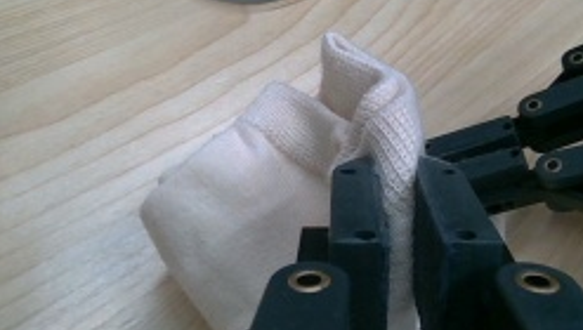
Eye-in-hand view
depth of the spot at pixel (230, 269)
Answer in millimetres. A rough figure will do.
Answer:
Estimated at 103 millimetres.
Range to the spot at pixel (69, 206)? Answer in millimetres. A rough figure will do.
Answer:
About 155 millimetres from the camera.
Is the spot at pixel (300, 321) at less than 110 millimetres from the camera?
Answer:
yep
